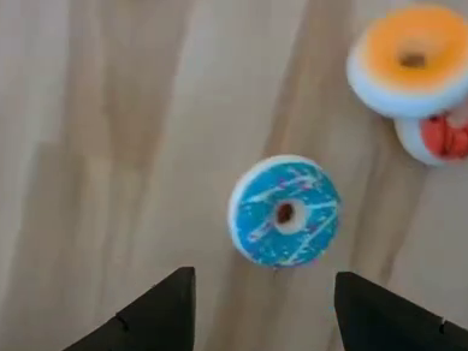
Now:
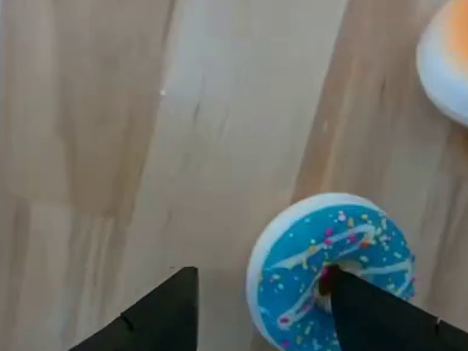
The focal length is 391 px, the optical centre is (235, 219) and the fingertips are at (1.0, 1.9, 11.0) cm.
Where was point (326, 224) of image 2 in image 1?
[281, 174]
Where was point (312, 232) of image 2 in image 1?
[271, 179]
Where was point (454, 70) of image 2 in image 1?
[370, 78]
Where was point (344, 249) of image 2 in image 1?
[292, 191]
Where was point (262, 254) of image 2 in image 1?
[239, 193]
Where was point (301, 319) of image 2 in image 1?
[263, 236]
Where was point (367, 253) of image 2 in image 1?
[307, 194]
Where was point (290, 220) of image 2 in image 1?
[257, 172]
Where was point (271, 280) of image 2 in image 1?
[244, 210]
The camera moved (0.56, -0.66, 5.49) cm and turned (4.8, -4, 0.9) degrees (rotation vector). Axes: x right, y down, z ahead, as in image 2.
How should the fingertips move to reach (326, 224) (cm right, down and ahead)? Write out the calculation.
In image 1: (281, 174)
Lens distortion: small
With the camera's turn undone = (281, 174) rotated by (-4.8, 4, -0.9) degrees = (308, 206)
Disparity in x = 308 - 326 = -18 px
Pixels from centre = 308 - 235 = 73 px
Depth = (focal length * move right - pixels from centre * move ahead) / disparity = (391 * 0.56 - 73 * 5.49) / (-18) = (218.96 - 400.77) / (-18) = -181.81 / (-18) = 10.1 cm
Right of the camera = (x - centre x) * depth / focal length = (326 - 235) * 10.1 / 391 = 2.4 cm
Down from the camera = (y - centre y) * depth / focal length = (224 - 219) * 10.1 / 391 = 0.1 cm
Offset = (right, down, depth) - fingertips = (2.4, 0.1, 10.1) - (1.0, 1.9, 11.0) = (1.4, -1.8, -0.9) cm
Between the fingers? no
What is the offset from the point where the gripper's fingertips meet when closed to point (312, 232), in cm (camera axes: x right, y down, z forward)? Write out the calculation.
In image 1: (271, 179)
Lens distortion: small
With the camera's turn undone = (271, 179) rotated by (-4.8, 4, -0.9) degrees = (298, 211)
Disparity in y = 211 - 232 = -21 px
Pixels from centre = 211 - 219 = -8 px
Depth = (focal length * move down - pixels from centre * move ahead) / disparity = (391 * (-0.66) - (-8) * 5.49) / (-21) = (-258.06 - (-43.92)) / (-21) = -214.14 / (-21) = 10.2 cm
Right of the camera = (x - centre x) * depth / focal length = (312 - 235) * 10.2 / 391 = 2.0 cm
Down from the camera = (y - centre y) * depth / focal length = (232 - 219) * 10.2 / 391 = 0.3 cm
Offset = (right, down, depth) - fingertips = (2.0, 0.3, 10.2) - (1.0, 1.9, 11.0) = (1.0, -1.6, -0.8) cm
Between the fingers? maybe
